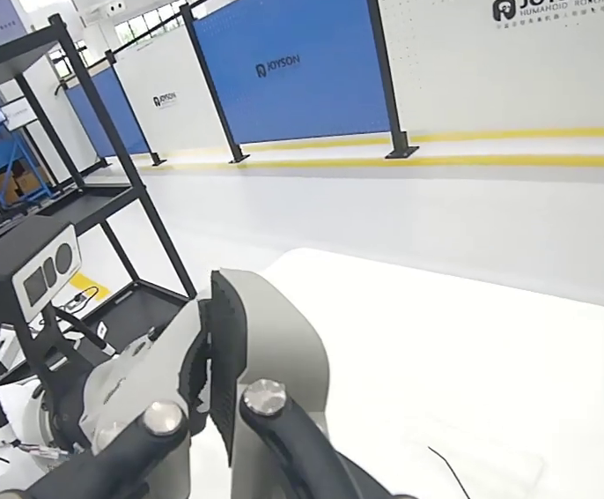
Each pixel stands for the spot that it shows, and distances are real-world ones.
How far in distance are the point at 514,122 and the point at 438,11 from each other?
662 millimetres

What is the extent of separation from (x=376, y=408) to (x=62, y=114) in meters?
4.667

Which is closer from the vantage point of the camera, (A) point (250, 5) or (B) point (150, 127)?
(A) point (250, 5)

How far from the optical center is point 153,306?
1.079m

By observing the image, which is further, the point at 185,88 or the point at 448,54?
the point at 185,88

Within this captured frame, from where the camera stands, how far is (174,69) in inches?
147.51

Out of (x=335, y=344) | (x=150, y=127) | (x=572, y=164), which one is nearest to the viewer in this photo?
(x=335, y=344)

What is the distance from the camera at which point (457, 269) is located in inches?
65.37

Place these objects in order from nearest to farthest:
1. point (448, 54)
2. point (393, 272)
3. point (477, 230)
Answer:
1. point (393, 272)
2. point (477, 230)
3. point (448, 54)

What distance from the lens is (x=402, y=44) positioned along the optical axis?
8.022 ft

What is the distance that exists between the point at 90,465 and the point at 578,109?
8.220 feet

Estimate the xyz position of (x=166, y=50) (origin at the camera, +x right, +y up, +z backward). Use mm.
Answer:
(-1178, 1704, -3680)

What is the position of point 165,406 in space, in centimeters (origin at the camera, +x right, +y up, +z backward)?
(-2.7, -3.2, -8.0)

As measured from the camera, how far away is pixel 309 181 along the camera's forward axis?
9.406ft

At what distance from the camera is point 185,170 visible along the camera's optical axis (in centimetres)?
406.5

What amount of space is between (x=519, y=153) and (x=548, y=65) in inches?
15.45

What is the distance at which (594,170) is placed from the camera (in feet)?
6.320

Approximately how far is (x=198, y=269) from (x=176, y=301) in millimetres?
1230

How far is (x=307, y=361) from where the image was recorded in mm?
94

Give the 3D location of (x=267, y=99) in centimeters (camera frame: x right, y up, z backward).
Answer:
(-27.2, 108.6, -327.3)

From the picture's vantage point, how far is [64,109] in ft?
13.392

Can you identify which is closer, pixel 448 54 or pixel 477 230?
pixel 477 230

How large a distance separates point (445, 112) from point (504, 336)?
2.255m
